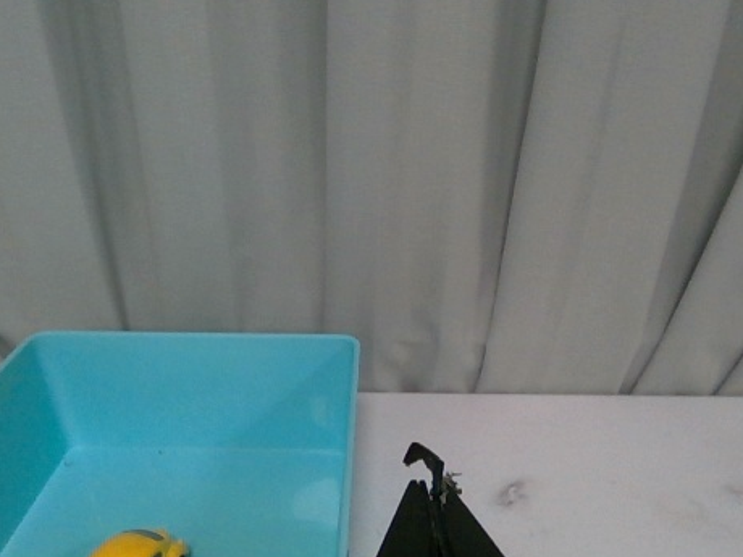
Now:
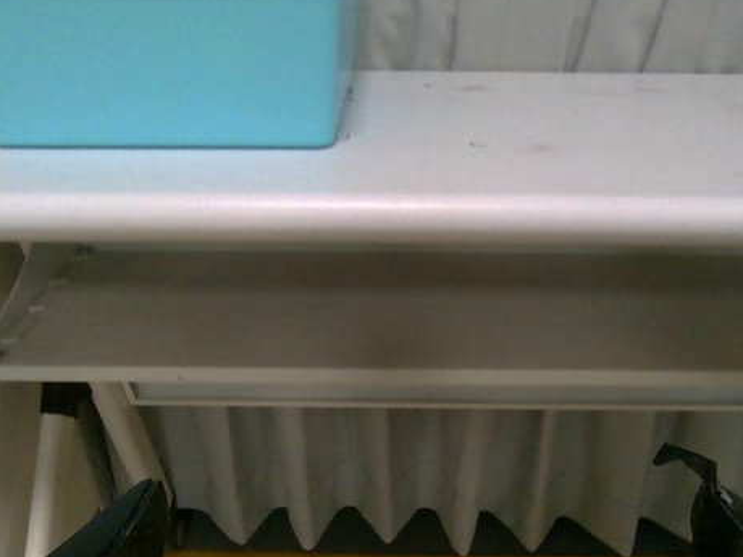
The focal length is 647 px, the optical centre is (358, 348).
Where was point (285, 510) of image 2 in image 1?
hidden
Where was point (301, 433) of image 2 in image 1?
hidden
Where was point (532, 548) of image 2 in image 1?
out of view
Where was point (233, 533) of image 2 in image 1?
hidden
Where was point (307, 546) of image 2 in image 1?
out of view
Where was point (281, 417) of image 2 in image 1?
hidden
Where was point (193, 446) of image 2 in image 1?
hidden
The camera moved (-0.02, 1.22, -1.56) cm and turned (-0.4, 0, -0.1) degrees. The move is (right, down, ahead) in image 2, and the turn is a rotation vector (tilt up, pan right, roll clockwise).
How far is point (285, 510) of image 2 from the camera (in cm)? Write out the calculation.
Same point in image 1: hidden, so can't triangulate
Estimated depth ≈ 97.8 cm
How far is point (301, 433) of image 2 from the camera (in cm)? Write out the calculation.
Same point in image 1: hidden, so can't triangulate
Estimated depth ≈ 85.7 cm
